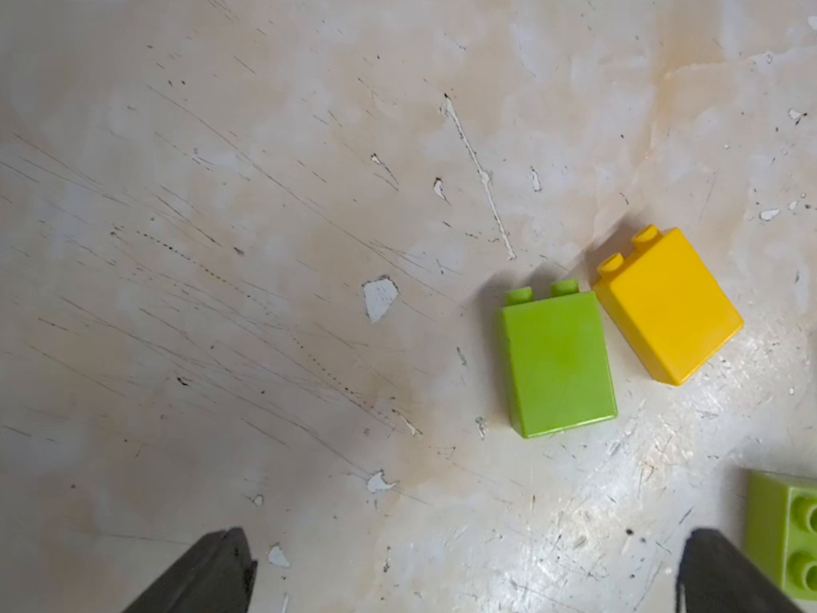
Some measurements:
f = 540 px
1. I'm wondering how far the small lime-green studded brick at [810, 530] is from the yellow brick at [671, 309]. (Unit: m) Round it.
roughly 0.08m
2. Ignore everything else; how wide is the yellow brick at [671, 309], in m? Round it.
roughly 0.03m
